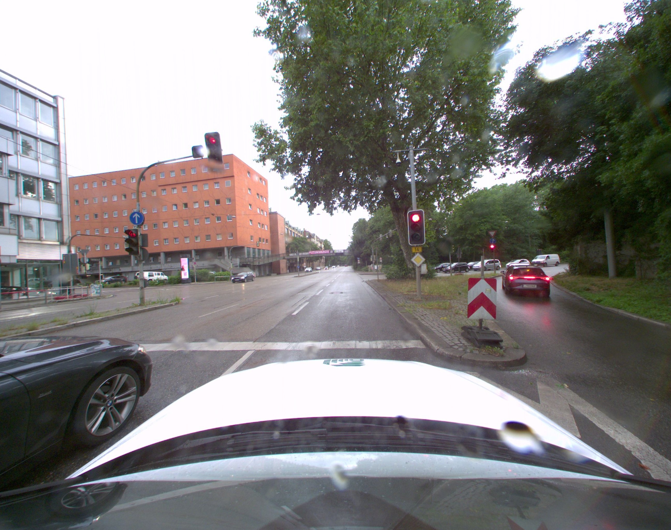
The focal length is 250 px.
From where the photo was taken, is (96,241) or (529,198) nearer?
(529,198)

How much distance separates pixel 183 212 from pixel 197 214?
3.88 metres

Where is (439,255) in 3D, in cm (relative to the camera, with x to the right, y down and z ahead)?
(2504, -202, 6317)

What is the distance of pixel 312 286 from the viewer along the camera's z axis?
807 inches

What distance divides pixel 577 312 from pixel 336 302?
8169 mm

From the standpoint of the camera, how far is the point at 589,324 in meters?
6.53

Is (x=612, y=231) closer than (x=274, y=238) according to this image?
Yes

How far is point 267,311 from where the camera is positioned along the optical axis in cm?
876

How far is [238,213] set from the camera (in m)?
57.4

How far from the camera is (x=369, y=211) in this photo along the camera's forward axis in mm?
21984

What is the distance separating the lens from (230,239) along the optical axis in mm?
56606

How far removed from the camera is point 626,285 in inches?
464

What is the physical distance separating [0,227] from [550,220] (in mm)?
42101

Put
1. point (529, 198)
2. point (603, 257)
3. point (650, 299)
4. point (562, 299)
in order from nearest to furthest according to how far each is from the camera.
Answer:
point (650, 299) < point (562, 299) < point (603, 257) < point (529, 198)

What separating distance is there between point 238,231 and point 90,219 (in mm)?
40021

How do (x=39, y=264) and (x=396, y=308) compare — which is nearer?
(x=396, y=308)

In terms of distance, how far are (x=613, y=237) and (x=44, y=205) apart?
148 ft

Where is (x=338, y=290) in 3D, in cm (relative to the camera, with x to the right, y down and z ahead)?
(-8, 167, 1596)

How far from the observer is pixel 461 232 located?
191 ft

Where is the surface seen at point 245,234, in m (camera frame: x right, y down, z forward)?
(-22.62, -6.78, 59.85)

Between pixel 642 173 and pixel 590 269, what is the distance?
16.1 meters

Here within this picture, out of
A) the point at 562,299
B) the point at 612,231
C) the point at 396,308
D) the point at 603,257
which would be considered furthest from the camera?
the point at 603,257

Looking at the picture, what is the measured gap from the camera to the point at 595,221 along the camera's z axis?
19.2m
